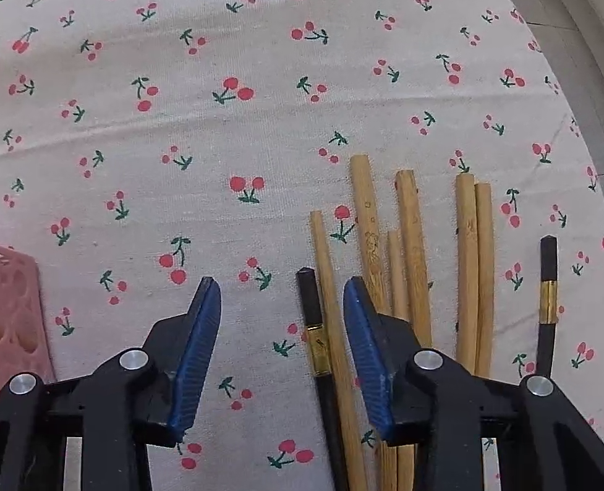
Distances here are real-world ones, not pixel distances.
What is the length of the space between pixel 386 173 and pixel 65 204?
5.52 inches

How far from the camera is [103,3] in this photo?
0.15 m

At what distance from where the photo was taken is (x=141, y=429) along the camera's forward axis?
0.215 ft

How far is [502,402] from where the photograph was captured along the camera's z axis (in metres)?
0.07

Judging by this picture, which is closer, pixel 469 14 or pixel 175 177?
pixel 175 177

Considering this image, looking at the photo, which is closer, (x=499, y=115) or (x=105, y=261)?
(x=105, y=261)

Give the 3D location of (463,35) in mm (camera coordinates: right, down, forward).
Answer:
(92, -113, 174)

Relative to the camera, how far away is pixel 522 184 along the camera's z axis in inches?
6.43

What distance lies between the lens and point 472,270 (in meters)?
0.15

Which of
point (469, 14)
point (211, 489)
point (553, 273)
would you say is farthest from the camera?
point (469, 14)

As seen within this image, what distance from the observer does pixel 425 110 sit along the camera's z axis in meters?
0.16

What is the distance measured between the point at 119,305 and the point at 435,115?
16.2 cm

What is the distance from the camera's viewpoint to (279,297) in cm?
14.6

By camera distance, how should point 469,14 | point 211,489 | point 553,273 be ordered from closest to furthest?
1. point 211,489
2. point 553,273
3. point 469,14

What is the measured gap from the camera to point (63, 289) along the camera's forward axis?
0.14 metres

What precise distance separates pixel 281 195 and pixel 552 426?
125 mm

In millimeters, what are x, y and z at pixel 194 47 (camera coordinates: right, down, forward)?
(-50, -90, 154)

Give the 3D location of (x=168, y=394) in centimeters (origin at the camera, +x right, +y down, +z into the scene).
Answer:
(-2.7, 3.2, 7.2)

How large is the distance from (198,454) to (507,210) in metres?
0.17

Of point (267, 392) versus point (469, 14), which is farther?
point (469, 14)

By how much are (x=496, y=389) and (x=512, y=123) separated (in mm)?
148

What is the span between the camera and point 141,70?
152 mm

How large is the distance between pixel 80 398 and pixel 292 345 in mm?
87
